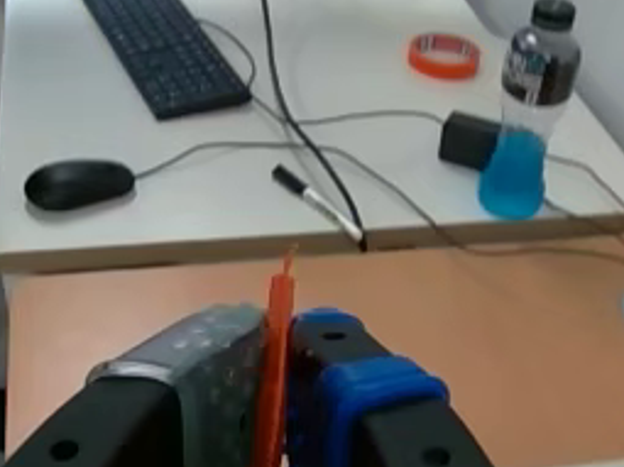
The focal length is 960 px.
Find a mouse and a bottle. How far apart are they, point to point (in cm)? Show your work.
Mouse: at (59, 187), depth: about 91.2 cm
Bottle: at (544, 52), depth: about 86.8 cm
Difference across the image: about 46.8 cm
Depth difference = 91.2 - 86.8 = 4.4 cm
Distance = sqrt(difference across the image^2 + depth difference^2) = sqrt(46.8^2 + 4.4^2) = 47.0 cm
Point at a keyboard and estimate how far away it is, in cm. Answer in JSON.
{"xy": [170, 57], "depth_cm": 112.7}
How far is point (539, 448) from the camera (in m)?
0.78
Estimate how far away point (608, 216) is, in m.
1.00
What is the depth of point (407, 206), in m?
0.98
